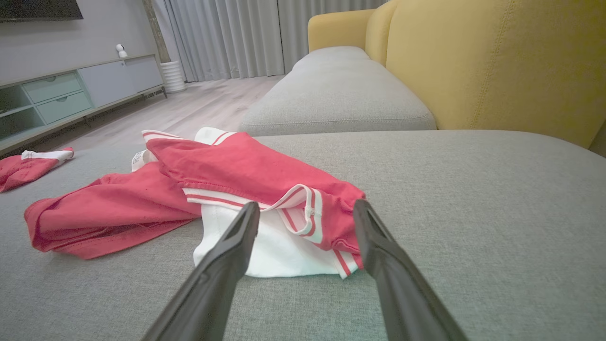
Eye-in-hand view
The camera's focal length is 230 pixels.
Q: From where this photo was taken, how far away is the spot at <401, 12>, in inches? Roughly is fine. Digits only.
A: 42
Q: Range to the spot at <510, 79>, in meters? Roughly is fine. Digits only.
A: 0.45
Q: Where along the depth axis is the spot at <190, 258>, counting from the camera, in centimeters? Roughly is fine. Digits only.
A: 20
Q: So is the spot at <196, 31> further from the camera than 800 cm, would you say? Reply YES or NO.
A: NO
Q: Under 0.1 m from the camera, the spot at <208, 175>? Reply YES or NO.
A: NO
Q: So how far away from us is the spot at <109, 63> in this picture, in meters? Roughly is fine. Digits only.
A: 2.07
